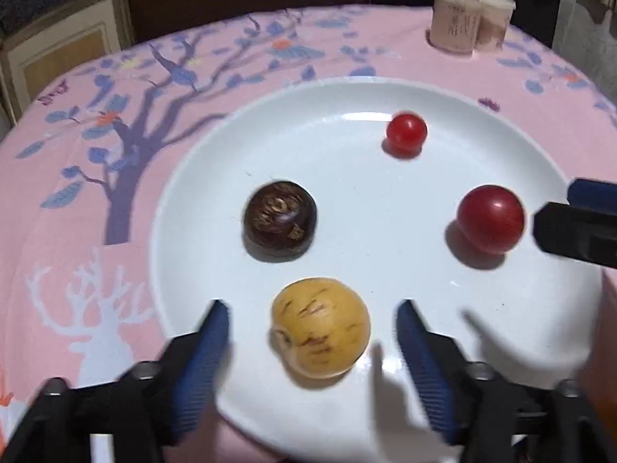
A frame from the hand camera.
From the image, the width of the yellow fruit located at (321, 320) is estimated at 37 mm.
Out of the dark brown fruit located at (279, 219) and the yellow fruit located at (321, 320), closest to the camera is the yellow fruit.
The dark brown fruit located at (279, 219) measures 38 mm across.
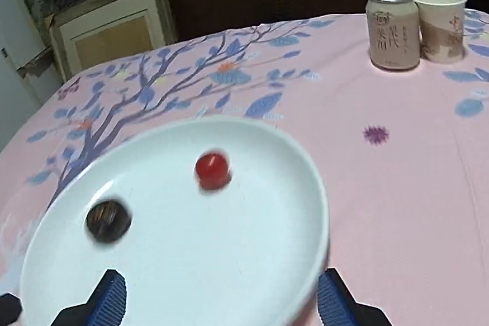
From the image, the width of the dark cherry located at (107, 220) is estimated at 38 mm.
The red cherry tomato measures 28 mm across.
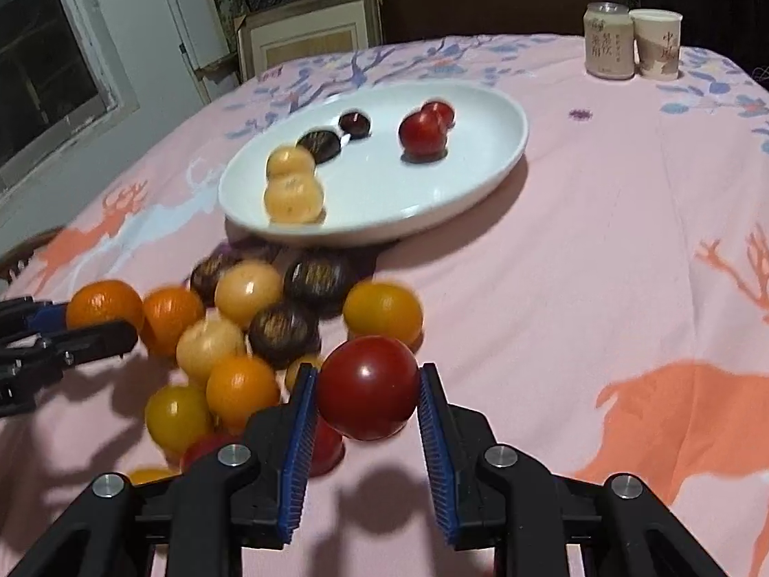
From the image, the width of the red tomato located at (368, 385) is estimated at 27 mm.
